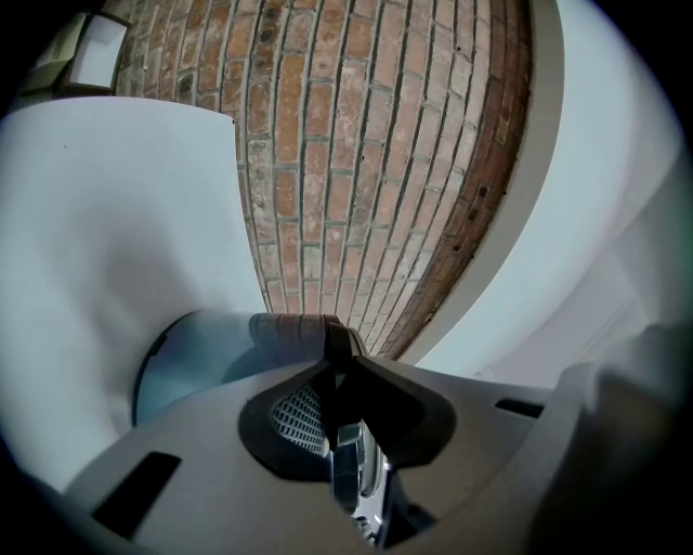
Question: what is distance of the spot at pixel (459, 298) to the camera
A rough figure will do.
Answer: Roughly 0.52 m.

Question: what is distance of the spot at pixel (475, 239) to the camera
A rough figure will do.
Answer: Roughly 0.46 m.

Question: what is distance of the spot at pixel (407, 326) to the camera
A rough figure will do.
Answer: Roughly 0.74 m.

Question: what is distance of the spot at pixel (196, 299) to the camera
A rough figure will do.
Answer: Roughly 0.19 m.

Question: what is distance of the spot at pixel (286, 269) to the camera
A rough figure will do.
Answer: Roughly 0.45 m.

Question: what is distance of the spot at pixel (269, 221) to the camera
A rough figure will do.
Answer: Roughly 0.36 m.

